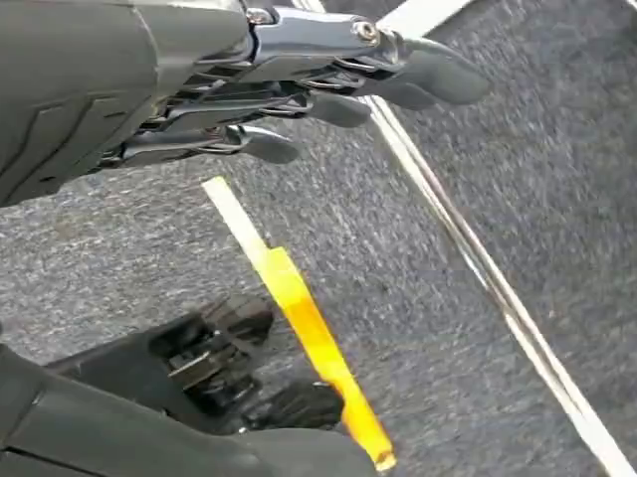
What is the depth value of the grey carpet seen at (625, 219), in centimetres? ~51.2 cm
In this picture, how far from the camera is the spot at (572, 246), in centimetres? ~51.4 cm
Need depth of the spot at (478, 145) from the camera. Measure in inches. ~20.8 in
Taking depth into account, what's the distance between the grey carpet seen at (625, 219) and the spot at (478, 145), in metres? ~0.206 m
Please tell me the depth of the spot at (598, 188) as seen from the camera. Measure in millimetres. ~516 mm
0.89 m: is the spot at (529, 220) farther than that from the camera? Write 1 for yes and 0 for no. 0
